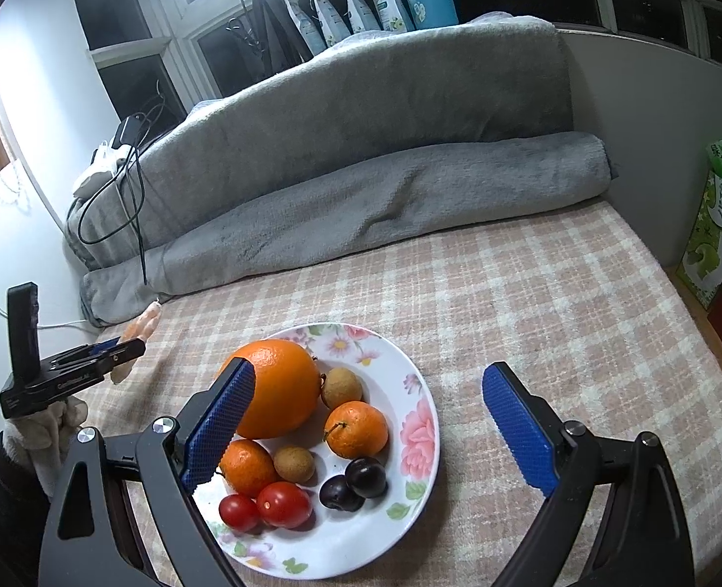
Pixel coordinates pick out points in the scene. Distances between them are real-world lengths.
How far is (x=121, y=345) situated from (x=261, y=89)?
0.955 feet

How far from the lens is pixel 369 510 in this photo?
0.136m

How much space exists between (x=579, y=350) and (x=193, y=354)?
1.189ft

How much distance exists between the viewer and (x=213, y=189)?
1.084 ft

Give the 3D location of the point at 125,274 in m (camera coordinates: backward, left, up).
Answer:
(-0.400, 0.397, 0.027)

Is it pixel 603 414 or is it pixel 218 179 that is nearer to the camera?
pixel 603 414

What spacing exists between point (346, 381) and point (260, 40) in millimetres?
457

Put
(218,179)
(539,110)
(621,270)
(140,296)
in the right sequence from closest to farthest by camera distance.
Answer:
1. (621,270)
2. (539,110)
3. (218,179)
4. (140,296)

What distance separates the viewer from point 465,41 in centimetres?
20.0

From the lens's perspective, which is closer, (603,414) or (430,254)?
(603,414)

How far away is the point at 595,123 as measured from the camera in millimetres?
236

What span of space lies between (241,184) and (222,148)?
0.051m

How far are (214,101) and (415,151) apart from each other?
0.898 feet

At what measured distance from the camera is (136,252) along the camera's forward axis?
1.332ft

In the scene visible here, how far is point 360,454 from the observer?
0.505ft

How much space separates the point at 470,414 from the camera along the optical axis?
0.570ft

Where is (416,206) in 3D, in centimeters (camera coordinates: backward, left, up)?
(-29.0, -5.5, 8.6)

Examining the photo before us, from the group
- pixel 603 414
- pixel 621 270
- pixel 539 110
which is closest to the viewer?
pixel 603 414

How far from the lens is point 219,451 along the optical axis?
7.8 centimetres

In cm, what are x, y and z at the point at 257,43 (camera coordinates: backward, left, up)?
(-31.1, 15.3, 35.8)

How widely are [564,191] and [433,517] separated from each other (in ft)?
0.979

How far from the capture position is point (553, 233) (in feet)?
0.813

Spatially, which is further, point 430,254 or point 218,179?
point 218,179
